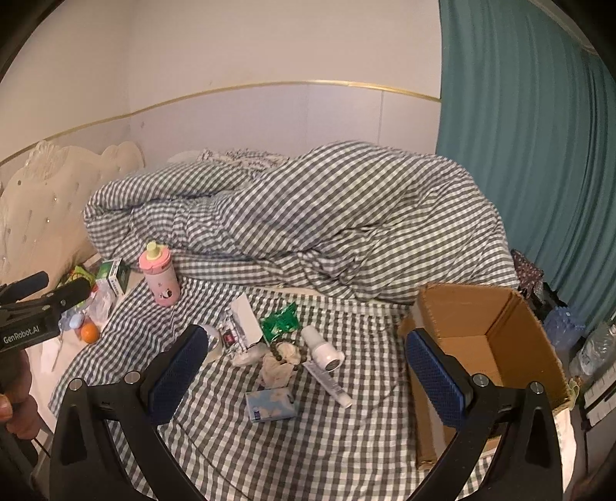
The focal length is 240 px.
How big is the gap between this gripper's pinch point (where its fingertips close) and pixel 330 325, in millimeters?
364

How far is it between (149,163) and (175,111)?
444 mm

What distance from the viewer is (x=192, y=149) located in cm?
126.1

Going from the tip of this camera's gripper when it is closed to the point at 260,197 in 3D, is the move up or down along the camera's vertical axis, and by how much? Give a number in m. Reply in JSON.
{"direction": "up", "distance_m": 0.161}

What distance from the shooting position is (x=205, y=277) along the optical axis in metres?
0.567

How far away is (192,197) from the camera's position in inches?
23.62

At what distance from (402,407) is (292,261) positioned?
0.391m

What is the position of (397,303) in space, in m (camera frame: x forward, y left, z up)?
(0.501, -0.201, -0.099)

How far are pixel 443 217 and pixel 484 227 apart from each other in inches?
5.37

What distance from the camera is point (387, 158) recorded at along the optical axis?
0.469m

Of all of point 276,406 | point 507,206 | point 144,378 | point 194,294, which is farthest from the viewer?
point 507,206

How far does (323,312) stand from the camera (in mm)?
508

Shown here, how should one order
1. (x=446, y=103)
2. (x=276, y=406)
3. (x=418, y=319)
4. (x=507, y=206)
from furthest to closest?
1. (x=507, y=206)
2. (x=446, y=103)
3. (x=418, y=319)
4. (x=276, y=406)

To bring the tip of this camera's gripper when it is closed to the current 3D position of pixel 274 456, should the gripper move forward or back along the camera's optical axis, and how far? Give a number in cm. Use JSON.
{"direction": "forward", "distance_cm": 12.2}

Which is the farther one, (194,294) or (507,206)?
(507,206)

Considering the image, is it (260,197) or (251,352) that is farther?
(260,197)

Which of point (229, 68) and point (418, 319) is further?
point (229, 68)

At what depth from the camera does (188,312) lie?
19.45 inches

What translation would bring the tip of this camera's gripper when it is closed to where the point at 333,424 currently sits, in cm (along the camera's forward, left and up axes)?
(17.1, -3.9, -21.8)

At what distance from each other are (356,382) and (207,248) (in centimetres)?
43.5

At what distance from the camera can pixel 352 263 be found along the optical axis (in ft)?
1.646

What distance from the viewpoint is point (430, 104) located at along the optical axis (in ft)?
3.058

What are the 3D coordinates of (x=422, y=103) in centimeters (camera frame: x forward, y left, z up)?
(94.2, -59.6, 80.7)

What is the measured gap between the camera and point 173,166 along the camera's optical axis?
0.585m

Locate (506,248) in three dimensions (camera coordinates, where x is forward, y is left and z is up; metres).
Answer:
(0.493, -0.557, 0.029)

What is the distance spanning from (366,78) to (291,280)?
1.085 metres

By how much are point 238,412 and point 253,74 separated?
143.8cm
